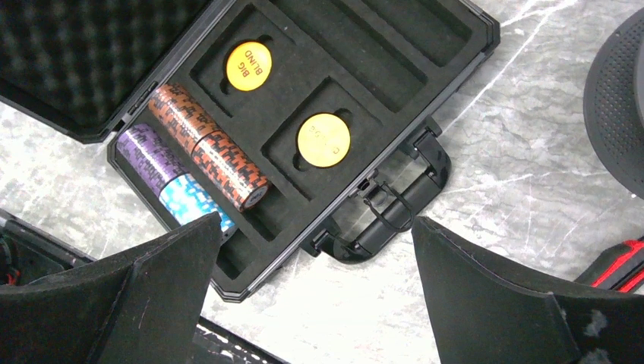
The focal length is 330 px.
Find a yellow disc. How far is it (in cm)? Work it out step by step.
Position in the image: (323, 136)
Edges: (324, 114), (324, 167)
Size in pixels = 167 − 114 = 53 px
Actual size ≈ 4.8 cm
Depth = focal length × actual size ÷ size in pixels = 330 × 4.8 ÷ 53 = 29.9 cm
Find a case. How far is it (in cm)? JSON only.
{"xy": [374, 57], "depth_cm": 29.9}
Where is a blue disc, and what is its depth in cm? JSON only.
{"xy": [184, 197], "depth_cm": 29.4}
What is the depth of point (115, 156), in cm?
32.9
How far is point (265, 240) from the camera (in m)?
0.294
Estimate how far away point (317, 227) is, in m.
0.285
